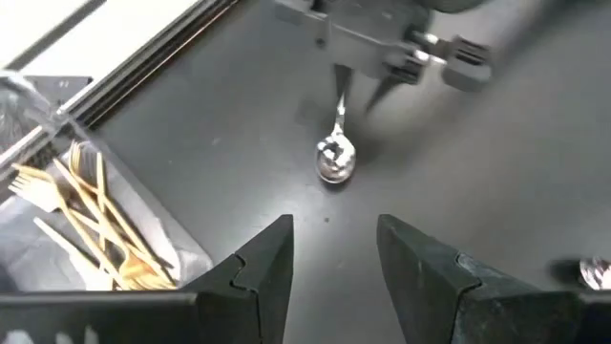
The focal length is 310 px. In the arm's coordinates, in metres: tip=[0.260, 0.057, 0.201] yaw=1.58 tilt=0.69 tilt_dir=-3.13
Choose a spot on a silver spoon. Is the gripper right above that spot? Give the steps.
Silver spoon: at (336, 151)
Where the gripper would land: (321, 264)
Error right in the image ≈ 0.018 m
Error up in the image ≈ 0.120 m
Image right, in the arm's axes = (cos(yaw), sin(yaw)) = (cos(1.58), sin(1.58)) = (-0.009, 1.000)
Image up, in the arm's axes = (-sin(yaw), cos(yaw)) = (-1.000, -0.009)
Move = error right × image right + error up × image up = 0.018 × (-0.009, 1.000) + 0.120 × (-1.000, -0.009) = (-0.120, 0.017) m
New position = tip + move = (0.260, 0.057) + (-0.120, 0.017) = (0.140, 0.074) m
Length of the move = √((-0.120)² + 0.017²) = 0.121 m
Lined up (within 0.02 m)? 0.121 ≥ 0.02, so no
